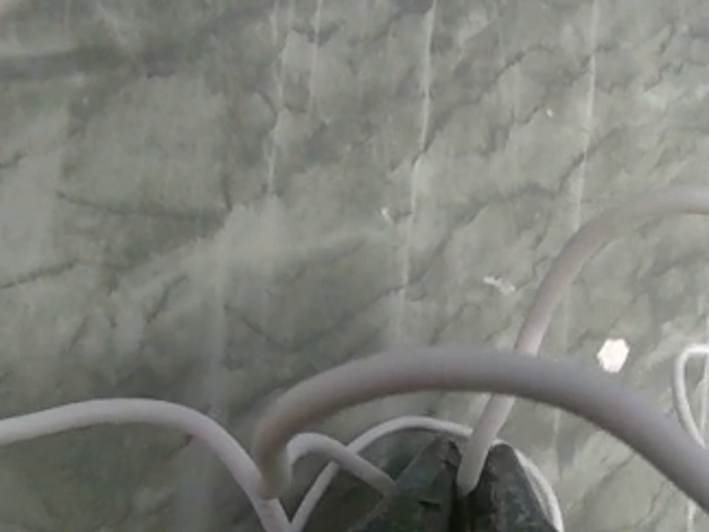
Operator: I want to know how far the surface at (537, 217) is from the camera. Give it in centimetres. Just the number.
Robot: 16.1
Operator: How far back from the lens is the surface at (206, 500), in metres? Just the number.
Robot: 0.132
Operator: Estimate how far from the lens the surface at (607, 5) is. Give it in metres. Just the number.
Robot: 0.168
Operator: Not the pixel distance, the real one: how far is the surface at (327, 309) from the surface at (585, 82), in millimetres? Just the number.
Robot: 64
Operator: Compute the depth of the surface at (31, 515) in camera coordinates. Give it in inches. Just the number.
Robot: 4.8
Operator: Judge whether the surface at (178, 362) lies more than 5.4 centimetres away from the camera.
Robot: Yes
